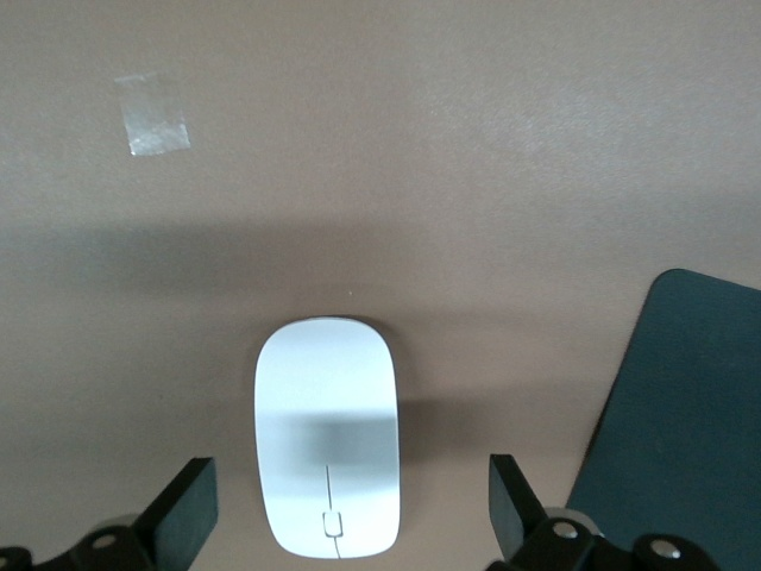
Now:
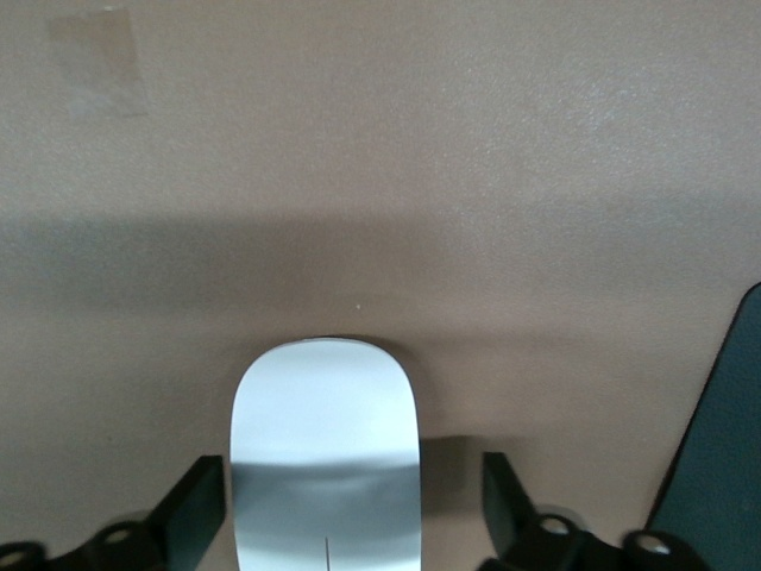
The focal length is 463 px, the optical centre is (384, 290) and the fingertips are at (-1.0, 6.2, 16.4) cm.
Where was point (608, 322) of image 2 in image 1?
[546, 304]
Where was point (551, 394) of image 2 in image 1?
[503, 361]
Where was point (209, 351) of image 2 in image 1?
[237, 328]
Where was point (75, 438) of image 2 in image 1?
[135, 396]
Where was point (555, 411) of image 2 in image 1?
[507, 375]
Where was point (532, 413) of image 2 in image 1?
[488, 377]
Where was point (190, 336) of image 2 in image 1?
[222, 316]
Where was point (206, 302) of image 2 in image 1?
[234, 291]
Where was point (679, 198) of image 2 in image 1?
[598, 206]
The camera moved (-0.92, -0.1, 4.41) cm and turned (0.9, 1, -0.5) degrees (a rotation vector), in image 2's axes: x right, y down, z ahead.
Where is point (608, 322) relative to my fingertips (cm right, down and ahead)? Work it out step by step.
Same point in image 1: (546, 304)
Lens distortion: small
With the camera's turn undone = (546, 304) rotated by (-0.9, -1, 0.5) degrees = (537, 313)
Disparity in x = 537 − 608 = -71 px
Pixels from centre = 537 − 384 = 153 px
Depth = (focal length × move right − pixels from centre × move ahead) ÷ disparity = (463 × (-0.92) − 153 × 4.41) ÷ (-71) = (-425.96 − 674.73) ÷ (-71) = -1100.69 ÷ (-71) = 15.5 cm
Right of the camera = (x − centre x) × depth ÷ focal length = (608 − 384) × 15.5 ÷ 463 = 7.5 cm
Down from the camera = (y − centre y) × depth ÷ focal length = (322 − 290) × 15.5 ÷ 463 = 1.1 cm
From the fingertips = (right, down, depth) − fingertips = (7.5, 1.1, 15.5) − (-1.0, 6.2, 16.4) = (8.5, -5.1, -0.9) cm
Between the fingers? no
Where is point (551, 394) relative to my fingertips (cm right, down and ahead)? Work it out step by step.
Same point in image 1: (503, 361)
Lens distortion: small
With the camera's turn undone = (503, 361) rotated by (-0.9, -1, 0.5) degrees = (494, 369)
Disparity in x = 494 − 551 = -57 px
Pixels from centre = 494 − 384 = 110 px
Depth = (focal length × move right − pixels from centre × move ahead) ÷ disparity = (463 × (-0.92) − 110 × 4.41) ÷ (-57) = (-425.96 − 485.1) ÷ (-57) = -911.06 ÷ (-57) = 16.0 cm
Right of the camera = (x − centre x) × depth ÷ focal length = (551 − 384) × 16.0 ÷ 463 = 5.8 cm
Down from the camera = (y − centre y) × depth ÷ focal length = (394 − 290) × 16.0 ÷ 463 = 3.6 cm
From the fingertips = (right, down, depth) − fingertips = (5.8, 3.6, 16.0) − (-1.0, 6.2, 16.4) = (6.8, -2.6, -0.4) cm
Between the fingers? no
